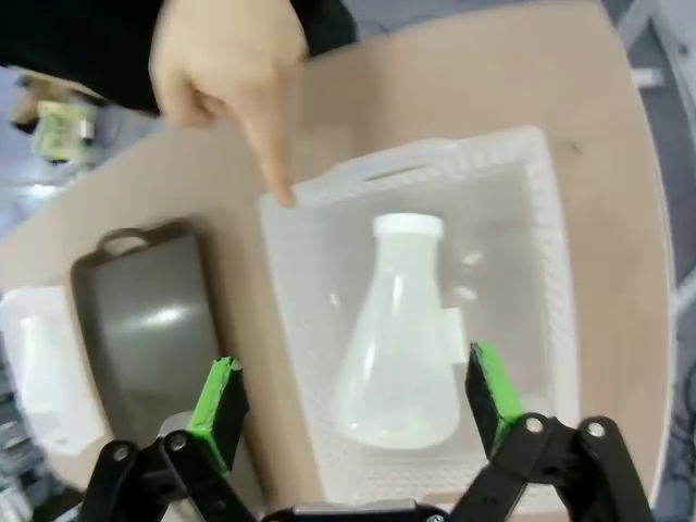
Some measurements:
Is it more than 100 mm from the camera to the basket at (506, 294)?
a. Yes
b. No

a

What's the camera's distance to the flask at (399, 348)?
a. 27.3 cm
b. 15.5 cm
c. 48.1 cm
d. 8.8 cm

a

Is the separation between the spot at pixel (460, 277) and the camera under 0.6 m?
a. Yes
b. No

a

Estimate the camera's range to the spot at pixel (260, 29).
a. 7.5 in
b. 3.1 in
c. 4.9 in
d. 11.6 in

a

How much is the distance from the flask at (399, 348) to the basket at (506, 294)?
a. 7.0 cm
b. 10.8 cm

b

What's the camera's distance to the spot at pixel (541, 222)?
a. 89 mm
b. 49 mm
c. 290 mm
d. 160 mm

c

